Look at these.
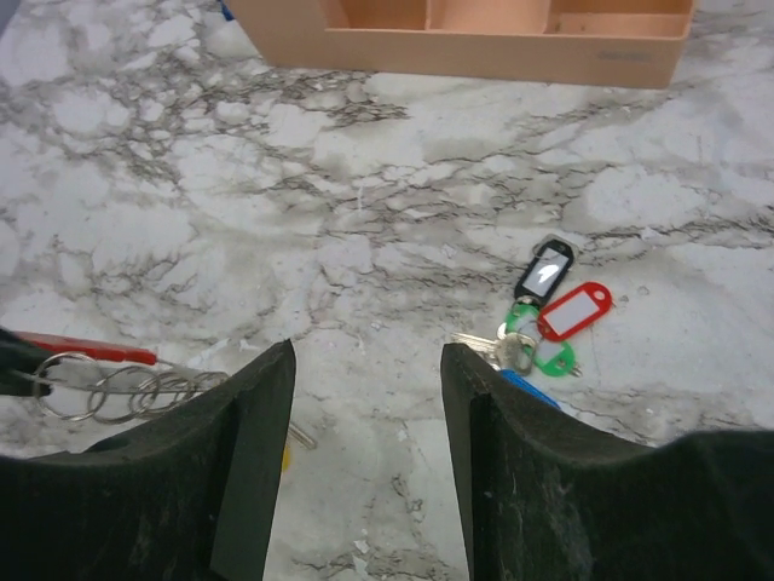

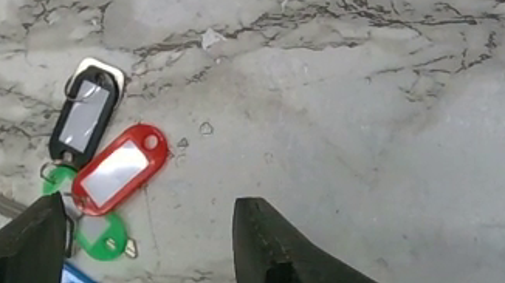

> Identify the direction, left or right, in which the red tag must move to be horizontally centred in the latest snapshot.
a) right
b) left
a)
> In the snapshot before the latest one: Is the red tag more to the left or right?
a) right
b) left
a)
